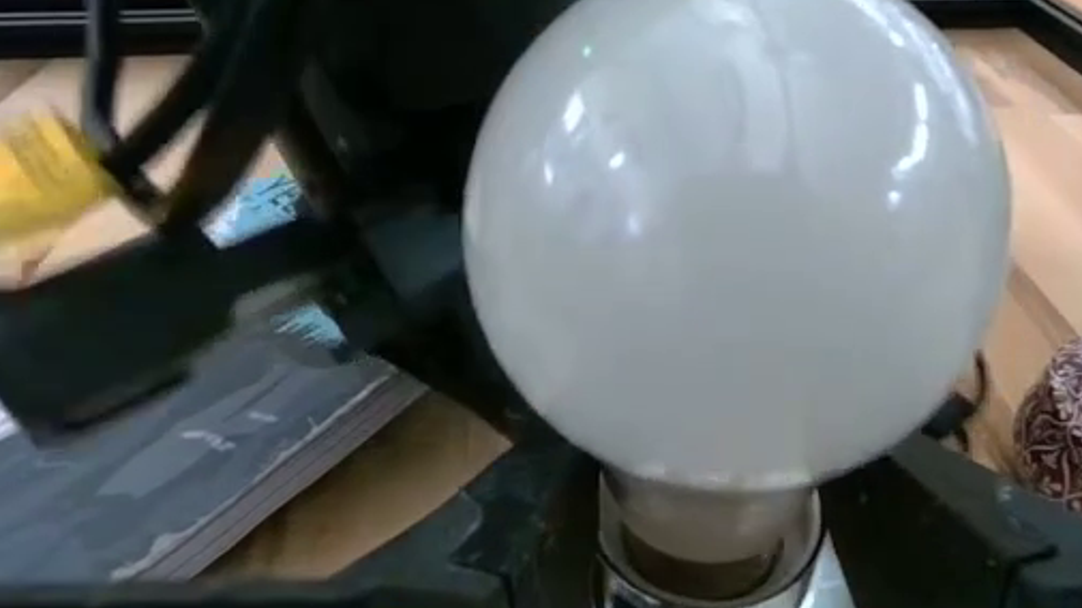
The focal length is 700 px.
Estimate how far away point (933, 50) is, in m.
0.07
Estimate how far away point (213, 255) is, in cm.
11.5
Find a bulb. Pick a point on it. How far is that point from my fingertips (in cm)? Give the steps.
Where the fingertips would meet: pixel (710, 443), depth ≈ 10.9 cm
Bulb: pixel (740, 180), depth ≈ 5.9 cm
Forward = object depth − fingertip depth = 5.9 − 10.9 = -5.0 cm
Right of the fingertips ≈ -0.2 cm
Down from the fingertips ≈ -3.1 cm
Straight-line distance = √(forward² + right² + down²) = √((-5.0)² + (-0.2)² + (-3.1)²) = 5.9 cm
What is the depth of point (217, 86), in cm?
10.7
